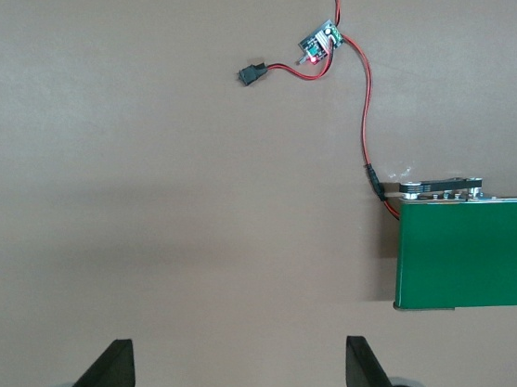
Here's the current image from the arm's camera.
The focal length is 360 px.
jaws-to-small circuit board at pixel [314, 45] translation = 7.6 centimeters right; 25.3 centimeters up; 33.9 centimeters forward
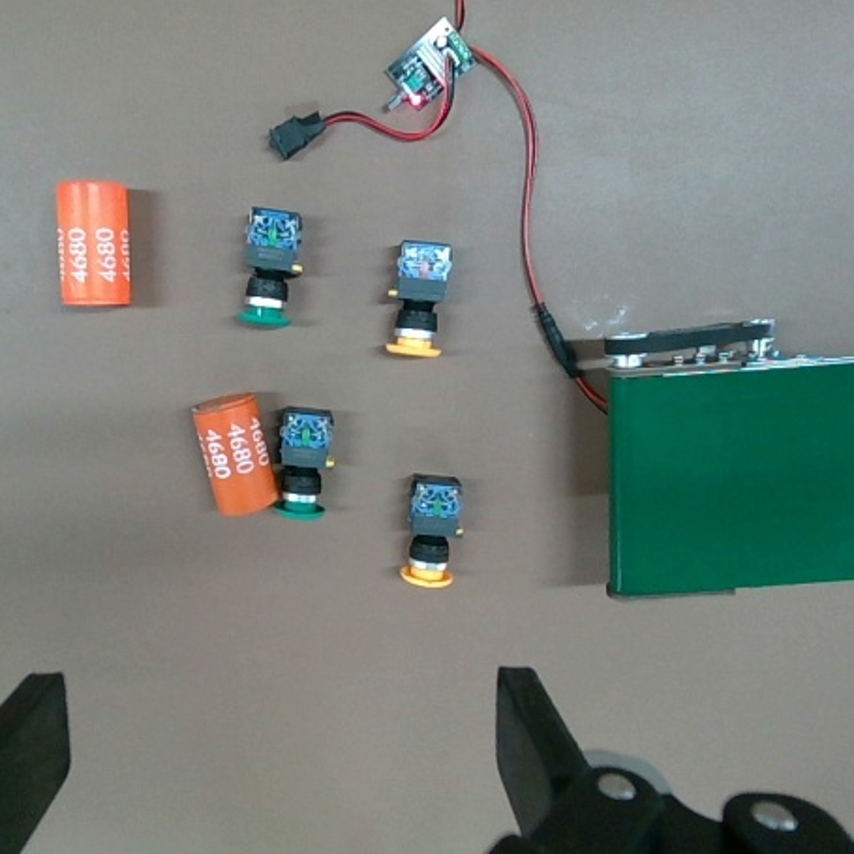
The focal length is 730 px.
jaws-to-orange cylinder at pixel [91, 207] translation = 14.9 centimeters left; 16.8 centimeters up; 32.7 centimeters forward
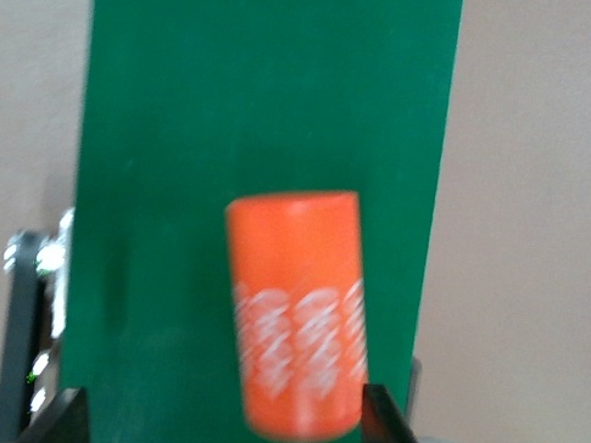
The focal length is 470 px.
jaws-to-cylinder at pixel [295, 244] translation = 2.2 centimeters right; 5.6 centimeters up; 1.2 centimeters back
